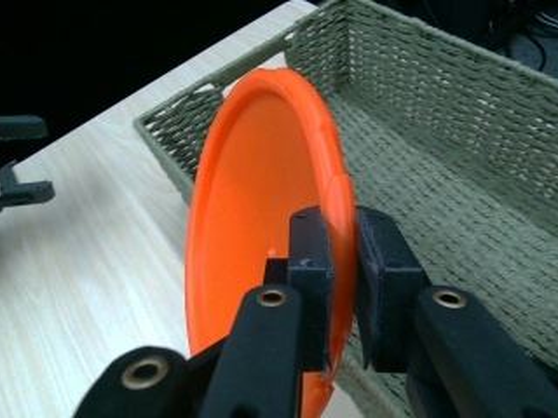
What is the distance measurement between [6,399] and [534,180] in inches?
20.87

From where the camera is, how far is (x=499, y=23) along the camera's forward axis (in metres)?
1.364

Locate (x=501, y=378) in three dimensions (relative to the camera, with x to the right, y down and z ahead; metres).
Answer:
(0.030, 0.023, 0.049)

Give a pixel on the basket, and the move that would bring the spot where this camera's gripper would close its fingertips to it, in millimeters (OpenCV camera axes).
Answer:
(497,129), offset (189, -80, 229)

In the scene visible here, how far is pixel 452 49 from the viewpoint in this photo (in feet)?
1.080

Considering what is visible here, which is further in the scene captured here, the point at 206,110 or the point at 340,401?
the point at 206,110

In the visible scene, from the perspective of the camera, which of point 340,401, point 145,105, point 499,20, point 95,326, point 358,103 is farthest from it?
point 499,20

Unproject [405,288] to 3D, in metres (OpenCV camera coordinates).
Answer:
(0.025, 0.015, 0.072)

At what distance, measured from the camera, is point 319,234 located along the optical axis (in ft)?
0.283

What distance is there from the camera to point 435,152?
0.402 meters

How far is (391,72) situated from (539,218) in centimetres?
21.3

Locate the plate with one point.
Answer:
(262, 199)

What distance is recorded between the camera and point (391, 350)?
75 mm

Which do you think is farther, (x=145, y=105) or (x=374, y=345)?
(x=145, y=105)

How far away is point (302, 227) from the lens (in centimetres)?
9.0

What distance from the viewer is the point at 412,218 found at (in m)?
0.367

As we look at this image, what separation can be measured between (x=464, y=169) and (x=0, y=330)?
0.505 metres

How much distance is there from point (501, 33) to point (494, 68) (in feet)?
4.376

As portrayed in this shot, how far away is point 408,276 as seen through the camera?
7.2cm
